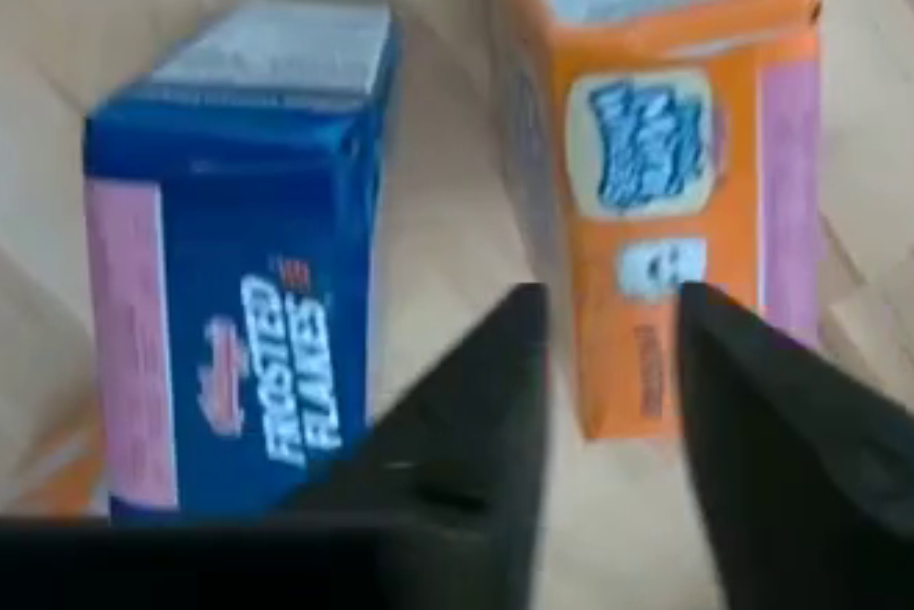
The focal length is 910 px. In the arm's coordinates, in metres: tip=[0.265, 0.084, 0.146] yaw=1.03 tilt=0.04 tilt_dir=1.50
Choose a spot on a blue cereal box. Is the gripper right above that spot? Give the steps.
Blue cereal box: pixel (234, 145)
Going straight down, the gripper lands at: (606, 226)
Offset right in the image ≈ -0.055 m
Offset up in the image ≈ 0.014 m
Image right, in the arm's axes = (cos(yaw), sin(yaw)) = (cos(1.03), sin(1.03)) = (0.515, 0.857)
Image up, in the arm's axes = (-sin(yaw), cos(yaw)) = (-0.857, 0.515)
Move = offset right × image right + offset up × image up = -0.055 × (0.515, 0.857) + 0.014 × (-0.857, 0.515) = (-0.040, -0.040) m
Goal = tip + move = (0.265, 0.084) + (-0.040, -0.040) = (0.225, 0.044) m
Distance to move = √((-0.040)² + (-0.040)²) = 0.057 m
Lined up (within 0.02 m)? 0.057 ≥ 0.02, so no
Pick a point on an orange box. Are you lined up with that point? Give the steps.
Orange box: pixel (657, 81)
Going straight down, the gripper lands at: (606, 226)
Offset right in the image ≈ 0.007 m
Offset up in the image ≈ 0.023 m
Image right, in the arm's axes = (cos(yaw), sin(yaw)) = (cos(1.03), sin(1.03)) = (0.515, 0.857)
Image up, in the arm's axes = (-sin(yaw), cos(yaw)) = (-0.857, 0.515)
Move = offset right × image right + offset up × image up = 0.007 × (0.515, 0.857) + 0.023 × (-0.857, 0.515) = (-0.016, 0.018) m
Goal = tip + move = (0.265, 0.084) + (-0.016, 0.018) = (0.249, 0.102) m
Distance to move = √((-0.016)² + 0.018²) = 0.024 m
Lined up (within 0.02 m)? 0.024 ≥ 0.02, so no
